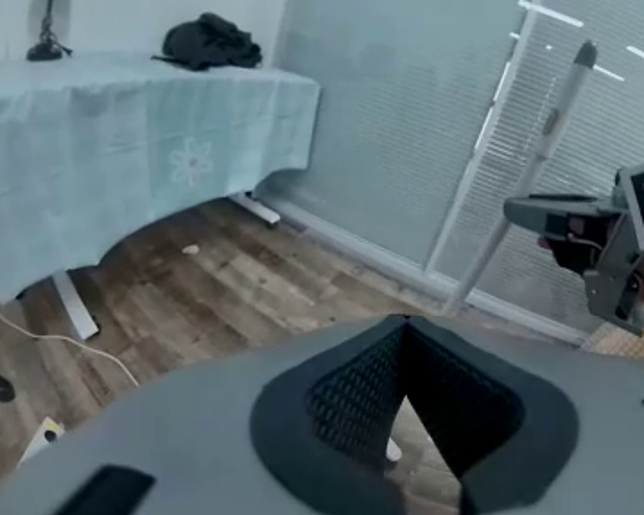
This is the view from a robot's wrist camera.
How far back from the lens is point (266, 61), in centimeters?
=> 115.0 cm
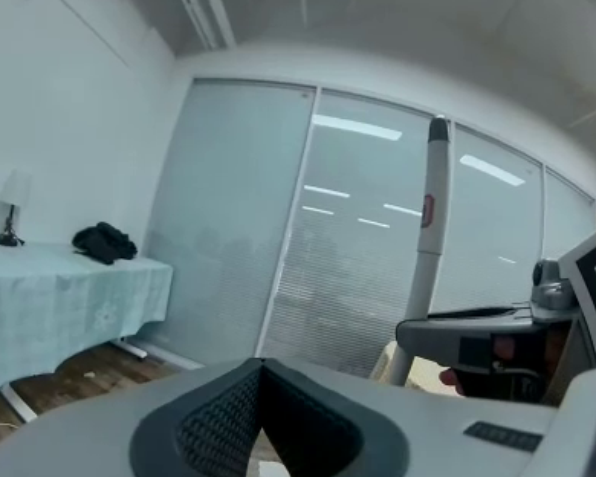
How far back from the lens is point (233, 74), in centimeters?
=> 165.6 cm
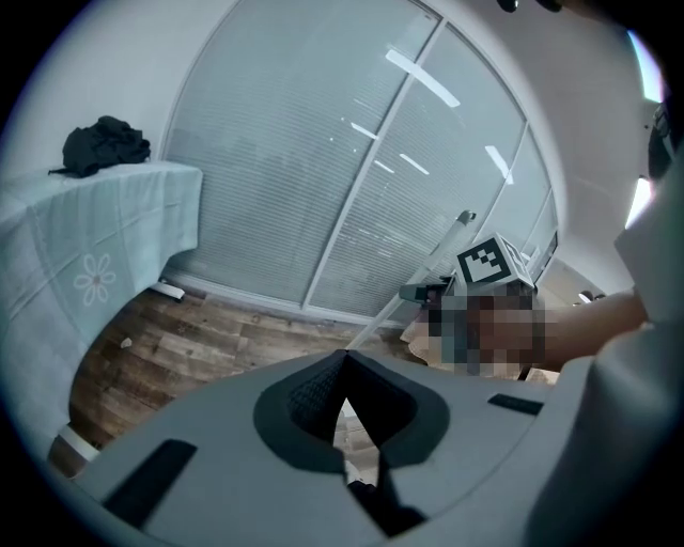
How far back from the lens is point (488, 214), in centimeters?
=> 102.7 cm
